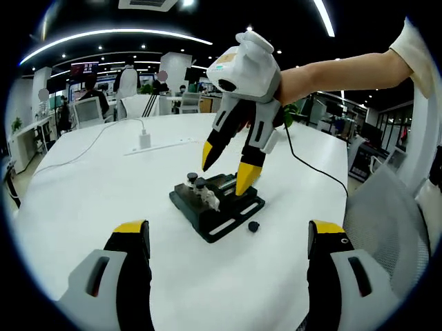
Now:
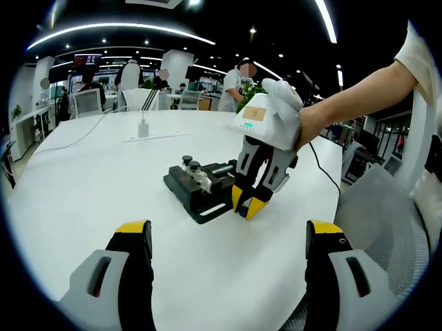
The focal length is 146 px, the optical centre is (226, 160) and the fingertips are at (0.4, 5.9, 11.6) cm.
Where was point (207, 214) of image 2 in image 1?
[217, 232]
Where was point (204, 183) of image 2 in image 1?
[211, 202]
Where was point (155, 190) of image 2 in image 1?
[161, 207]
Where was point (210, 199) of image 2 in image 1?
[219, 218]
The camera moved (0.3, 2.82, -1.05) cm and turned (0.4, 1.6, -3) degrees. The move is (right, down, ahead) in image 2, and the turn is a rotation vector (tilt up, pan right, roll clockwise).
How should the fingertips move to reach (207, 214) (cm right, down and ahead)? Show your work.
Same point in image 1: (217, 232)
Lens distortion: too large to triangulate
Estimated depth: about 22.5 cm
Right of the camera: about -3.1 cm
Down from the camera: about 8.7 cm
Offset = (right, down, depth) - fingertips = (-3.1, 8.7, 22.5) - (0.4, 5.9, 11.6) = (-3.5, 2.8, 10.9) cm
Between the fingers? no
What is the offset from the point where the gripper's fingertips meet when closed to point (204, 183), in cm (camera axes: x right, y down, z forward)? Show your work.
Same point in image 1: (211, 202)
Lens distortion: small
Corrected for the turn = (211, 202) rotated by (-0.4, -1.6, 3) degrees = (205, 202)
Parallax in y = 202 - 183 = 19 px
Pixels from centre = 202 - 160 = 42 px
Depth = (focal length * move down - pixels from centre * move ahead) / parallax = (146 * 2.82 - 42 * (-1.05)) / 19 = (411.72 - (-44.1)) / 19 = 455.82 / 19 = 24.0 cm
Right of the camera = (x - centre x) * depth / focal length = (204 - 226) * 24.0 / 146 = -3.6 cm
Down from the camera = (y - centre y) * depth / focal length = (183 - 160) * 24.0 / 146 = 3.8 cm
Offset = (right, down, depth) - fingertips = (-3.6, 3.8, 24.0) - (0.4, 5.9, 11.6) = (-4.0, -2.1, 12.4) cm
Between the fingers? no
